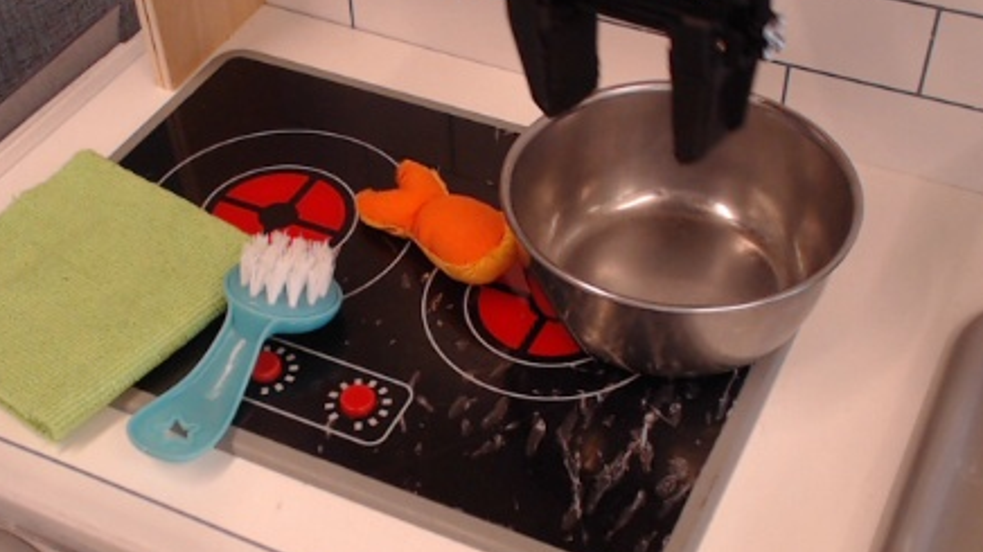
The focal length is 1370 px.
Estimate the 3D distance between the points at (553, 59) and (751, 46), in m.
0.08
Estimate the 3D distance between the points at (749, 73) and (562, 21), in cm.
6.9
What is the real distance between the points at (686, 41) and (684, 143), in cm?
3.5
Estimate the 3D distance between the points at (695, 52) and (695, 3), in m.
0.01
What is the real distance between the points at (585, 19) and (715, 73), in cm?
7.1
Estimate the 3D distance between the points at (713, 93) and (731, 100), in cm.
2.6
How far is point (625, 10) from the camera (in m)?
0.41
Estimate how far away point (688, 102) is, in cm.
40.1
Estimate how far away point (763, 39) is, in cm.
38.7
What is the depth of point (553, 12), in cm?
43.5
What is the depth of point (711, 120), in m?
0.40
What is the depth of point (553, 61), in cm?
44.4
